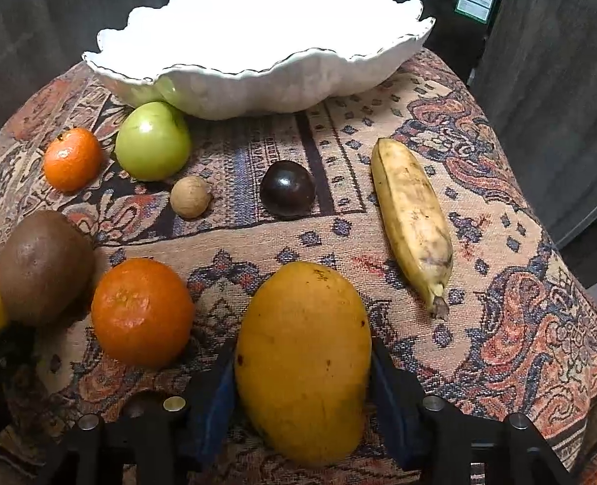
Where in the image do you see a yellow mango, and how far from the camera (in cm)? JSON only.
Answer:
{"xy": [304, 360], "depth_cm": 8.8}

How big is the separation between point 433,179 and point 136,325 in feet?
0.571

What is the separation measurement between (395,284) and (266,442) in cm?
9.0

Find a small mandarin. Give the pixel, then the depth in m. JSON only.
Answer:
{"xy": [71, 166], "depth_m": 0.158}

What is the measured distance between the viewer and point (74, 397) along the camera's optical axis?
106 mm

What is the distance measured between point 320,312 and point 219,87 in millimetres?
118

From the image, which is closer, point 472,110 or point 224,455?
point 224,455

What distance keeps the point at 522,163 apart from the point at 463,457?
52.3 centimetres

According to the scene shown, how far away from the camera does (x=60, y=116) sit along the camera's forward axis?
0.771ft

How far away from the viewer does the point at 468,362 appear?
0.381ft

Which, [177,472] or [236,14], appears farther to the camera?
[236,14]

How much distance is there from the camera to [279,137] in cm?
19.1

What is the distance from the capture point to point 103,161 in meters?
0.189

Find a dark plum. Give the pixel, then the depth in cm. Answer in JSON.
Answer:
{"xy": [287, 188], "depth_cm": 14.5}

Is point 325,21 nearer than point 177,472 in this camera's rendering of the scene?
No

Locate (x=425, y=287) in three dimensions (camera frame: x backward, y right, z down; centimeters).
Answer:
(-11.7, 5.3, 1.8)

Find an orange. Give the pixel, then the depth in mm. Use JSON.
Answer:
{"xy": [142, 311], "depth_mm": 99}

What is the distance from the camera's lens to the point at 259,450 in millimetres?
97

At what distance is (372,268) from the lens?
142 mm

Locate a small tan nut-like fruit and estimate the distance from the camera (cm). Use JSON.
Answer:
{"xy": [191, 196], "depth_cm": 14.9}

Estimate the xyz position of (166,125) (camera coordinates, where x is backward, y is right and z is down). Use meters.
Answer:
(-0.148, -0.073, -0.066)

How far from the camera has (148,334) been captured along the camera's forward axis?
0.324 ft

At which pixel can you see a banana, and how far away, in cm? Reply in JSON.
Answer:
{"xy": [414, 217], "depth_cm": 12.8}
